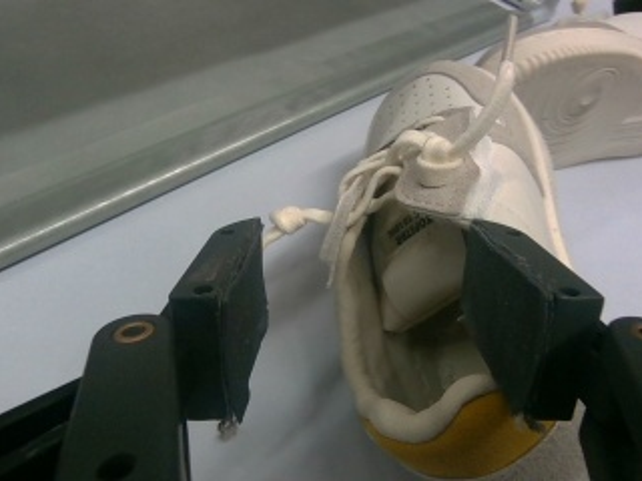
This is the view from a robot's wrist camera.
In this image, the depth of the point at [494, 259] is roughly 9 cm.
In this image, the depth of the point at [394, 289] is roughly 12 cm.
In this image, the depth of the point at [456, 43] is roughly 31 cm.
In this image, the depth of the point at [600, 165] is roughly 25 cm.
In this image, the depth of the point at [522, 27] is roughly 34 cm.
In this image, the depth of the point at [229, 193] is roughly 21 cm.
Along the camera's viewing axis, the point at [135, 103] is 24 cm out.
The point at [522, 27] and the point at [394, 289] sit about 32 cm from each other.
